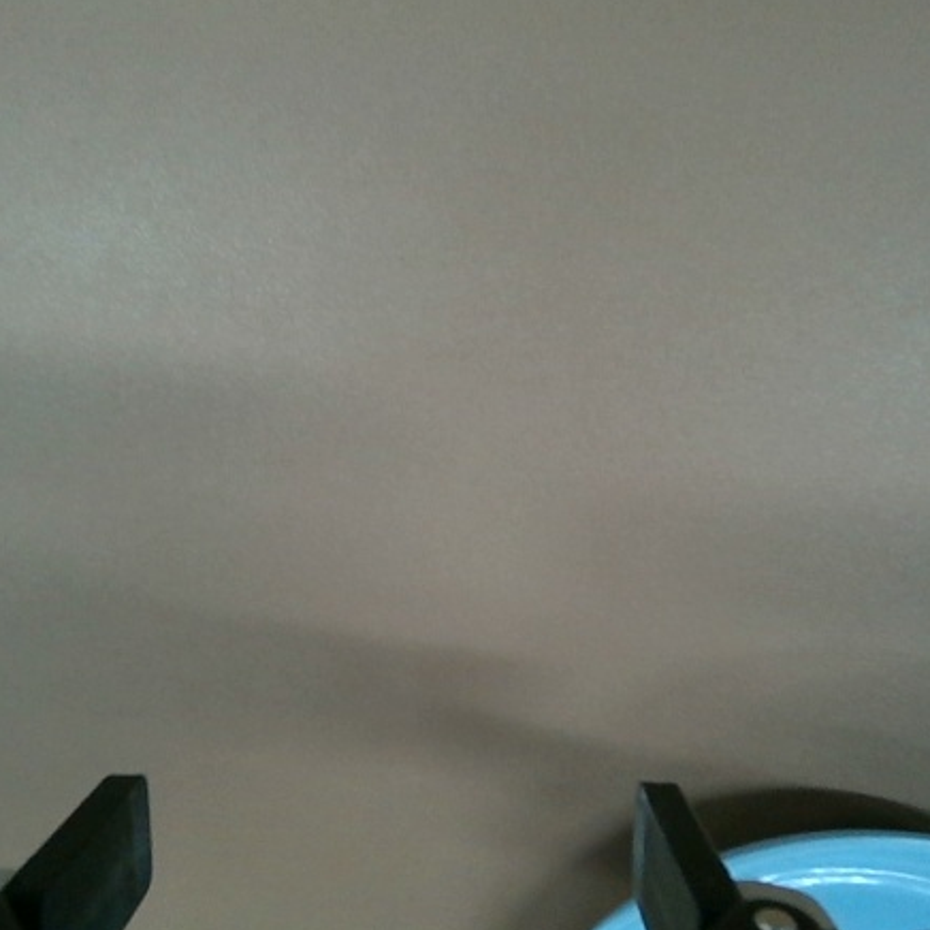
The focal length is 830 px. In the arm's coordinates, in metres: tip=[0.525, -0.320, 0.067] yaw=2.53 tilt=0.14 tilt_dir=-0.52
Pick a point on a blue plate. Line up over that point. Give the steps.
Blue plate: at (892, 888)
Going straight down, the gripper lands at: (445, 700)
Offset right in the picture ≈ 0.118 m
Offset up in the picture ≈ -0.044 m
Picture right, in the arm's axes = (cos(yaw), sin(yaw)) = (cos(2.53), sin(2.53)) = (-0.819, 0.574)
Picture up, in the arm's axes = (-sin(yaw), cos(yaw)) = (-0.574, -0.819)
Move = offset right * picture right + offset up * picture up = 0.118 * (-0.819, 0.574) + (-0.044) * (-0.574, -0.819) = (-0.071, 0.104) m
Target = tip + move = (0.525, -0.320) + (-0.071, 0.104) = (0.454, -0.216) m
Length of the move = sqrt((-0.071)^2 + 0.104^2) = 0.126 m
Lined up before moving (within 0.02 m)? 0.126 >= 0.02, so no
